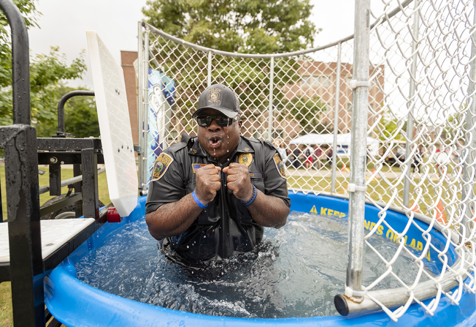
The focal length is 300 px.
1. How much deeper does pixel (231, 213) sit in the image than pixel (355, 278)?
471mm
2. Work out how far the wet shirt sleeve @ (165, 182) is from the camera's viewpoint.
1019mm
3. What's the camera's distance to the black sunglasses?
1029mm
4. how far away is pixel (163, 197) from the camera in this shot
1005mm
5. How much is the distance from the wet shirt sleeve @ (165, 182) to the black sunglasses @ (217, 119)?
276mm
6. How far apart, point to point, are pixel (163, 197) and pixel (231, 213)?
247mm
